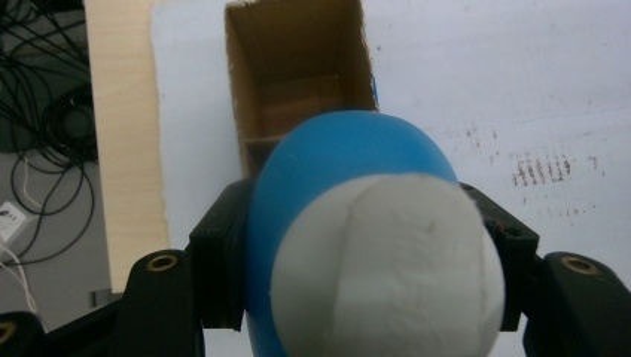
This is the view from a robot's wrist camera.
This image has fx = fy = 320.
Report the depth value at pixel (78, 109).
1003 mm.

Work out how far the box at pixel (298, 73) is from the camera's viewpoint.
367 mm.

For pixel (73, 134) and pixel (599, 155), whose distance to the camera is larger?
Pixel (73, 134).

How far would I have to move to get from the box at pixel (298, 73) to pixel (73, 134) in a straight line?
971 mm.

